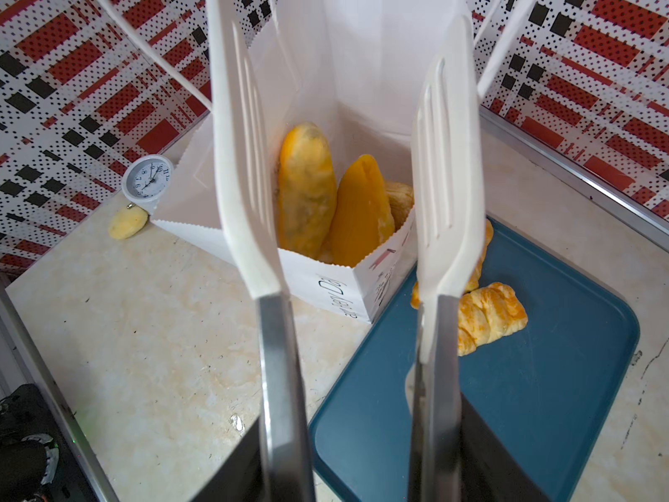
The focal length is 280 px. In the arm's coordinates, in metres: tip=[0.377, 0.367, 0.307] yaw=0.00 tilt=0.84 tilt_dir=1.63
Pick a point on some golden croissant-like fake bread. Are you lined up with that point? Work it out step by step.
Golden croissant-like fake bread: pixel (493, 316)
Where the gripper would land, going straight down: (375, 374)
Error right in the image ≈ 0.138 m
Error up in the image ≈ 0.059 m
Image right, in the arm's axes = (cos(yaw), sin(yaw)) = (cos(0.00), sin(0.00)) = (1.000, 0.000)
Image up, in the arm's axes = (-sin(yaw), cos(yaw)) = (0.000, 1.000)
Move = error right × image right + error up × image up = 0.138 × (1.000, 0.000) + 0.059 × (0.000, 1.000) = (0.138, 0.059) m
Target = tip + move = (0.377, 0.367) + (0.138, 0.059) = (0.515, 0.426) m
Length of the move = √(0.138² + 0.059²) = 0.150 m
Lined up (within 0.02 m)? 0.150 ≥ 0.02, so no
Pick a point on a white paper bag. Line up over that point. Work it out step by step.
White paper bag: pixel (362, 39)
Where the gripper would land, going straight down: (375, 374)
Error right in the image ≈ -0.002 m
Error up in the image ≈ 0.254 m
Image right, in the arm's axes = (cos(yaw), sin(yaw)) = (cos(0.00), sin(0.00)) = (1.000, 0.000)
Image up, in the arm's axes = (-sin(yaw), cos(yaw)) = (0.000, 1.000)
Move = error right × image right + error up × image up = -0.002 × (1.000, 0.000) + 0.254 × (0.000, 1.000) = (-0.002, 0.254) m
Target = tip + move = (0.377, 0.367) + (-0.002, 0.254) = (0.375, 0.621) m
Length of the move = √((-0.002)² + 0.254²) = 0.254 m
Lined up to begin with (within 0.02 m)? 0.254 ≥ 0.02, so no
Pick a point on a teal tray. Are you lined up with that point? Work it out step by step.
Teal tray: pixel (540, 380)
Where the gripper would land, going straight down: (375, 374)
Error right in the image ≈ 0.202 m
Error up in the image ≈ -0.007 m
Image right, in the arm's axes = (cos(yaw), sin(yaw)) = (cos(0.00), sin(0.00)) = (1.000, 0.000)
Image up, in the arm's axes = (-sin(yaw), cos(yaw)) = (0.000, 1.000)
Move = error right × image right + error up × image up = 0.202 × (1.000, 0.000) + (-0.007) × (0.000, 1.000) = (0.202, -0.007) m
Target = tip + move = (0.377, 0.367) + (0.202, -0.007) = (0.579, 0.360) m
Length of the move = √(0.202² + (-0.007)²) = 0.202 m
Lined up (within 0.02 m)? 0.202 ≥ 0.02, so no
